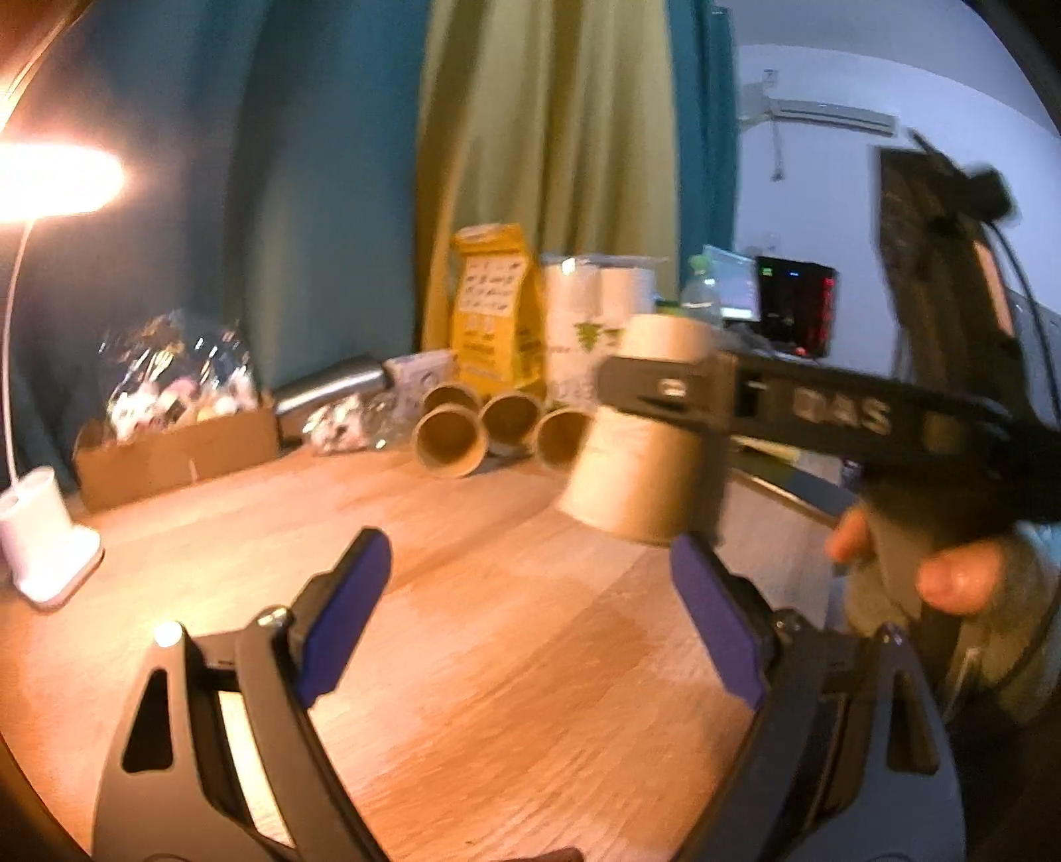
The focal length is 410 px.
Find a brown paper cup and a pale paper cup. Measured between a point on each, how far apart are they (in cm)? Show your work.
Brown paper cup: at (451, 435), depth ~ 41.9 cm
Pale paper cup: at (510, 417), depth ~ 45.4 cm
Difference across the image ~ 6.3 cm
Depth difference = 45.4 - 41.9 = 3.5 cm
Straight-line distance = sqrt(difference across the image**2 + depth difference**2) = sqrt(6.3**2 + 3.5**2) = 7.2 cm
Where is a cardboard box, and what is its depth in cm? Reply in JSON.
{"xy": [193, 450], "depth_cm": 31.9}
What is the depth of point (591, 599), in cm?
24.5
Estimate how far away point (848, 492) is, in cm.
34.1
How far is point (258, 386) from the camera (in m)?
0.433
